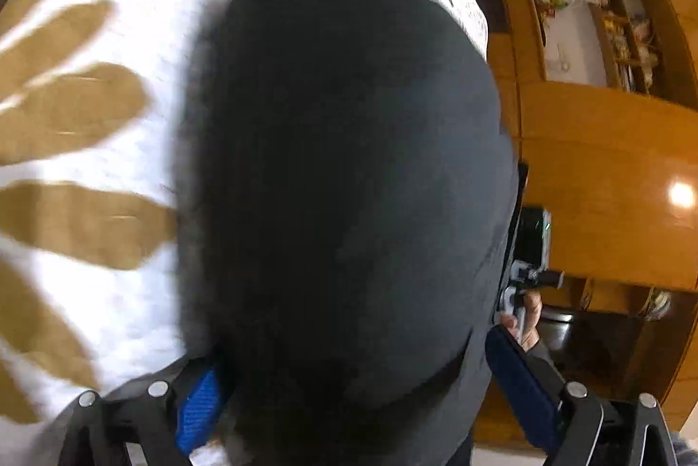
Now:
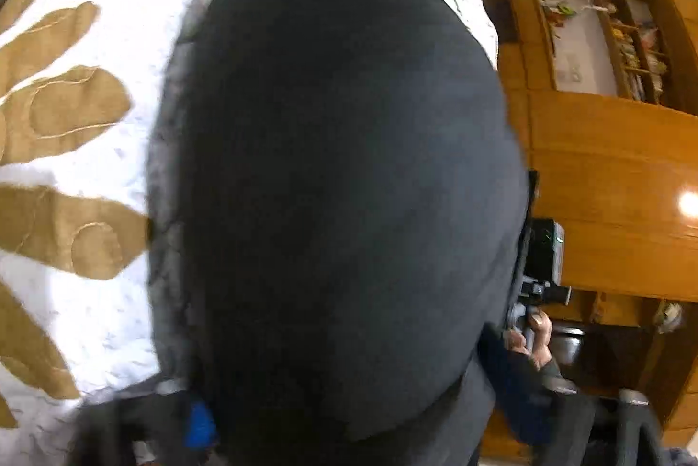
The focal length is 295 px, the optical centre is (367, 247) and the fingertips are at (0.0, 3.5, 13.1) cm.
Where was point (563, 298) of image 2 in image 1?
[555, 283]
